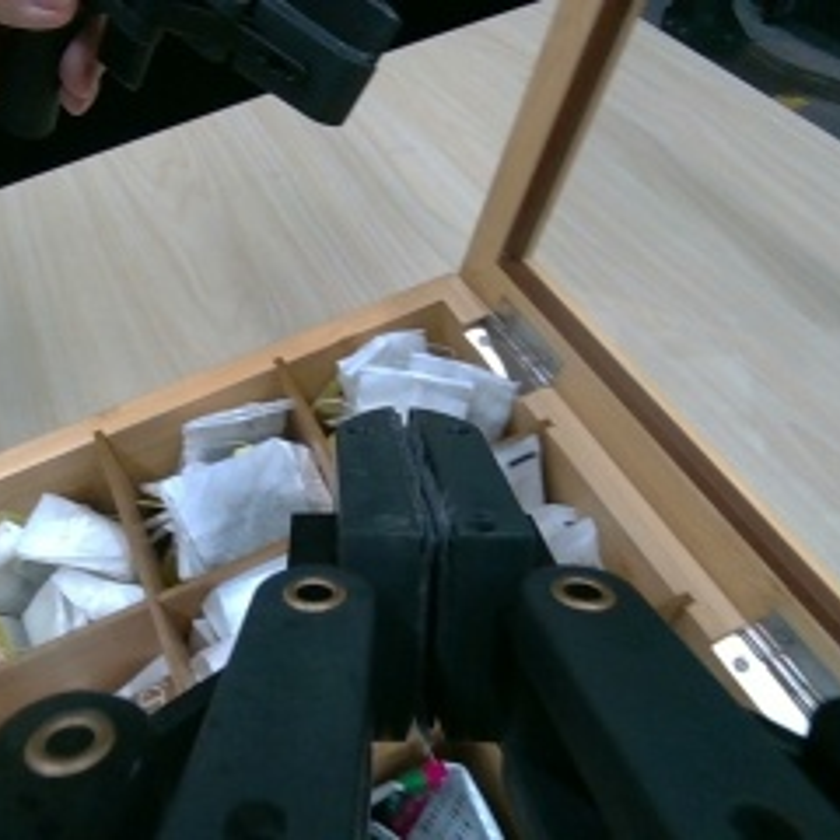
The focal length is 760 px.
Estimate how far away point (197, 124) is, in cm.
51.6
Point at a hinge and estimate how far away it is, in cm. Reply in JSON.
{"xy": [509, 341], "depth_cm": 27.8}
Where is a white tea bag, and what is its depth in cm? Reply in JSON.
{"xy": [71, 533], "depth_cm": 25.5}
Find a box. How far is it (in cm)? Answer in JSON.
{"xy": [694, 544], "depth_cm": 22.2}
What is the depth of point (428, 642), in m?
0.081
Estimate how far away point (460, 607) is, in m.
0.078
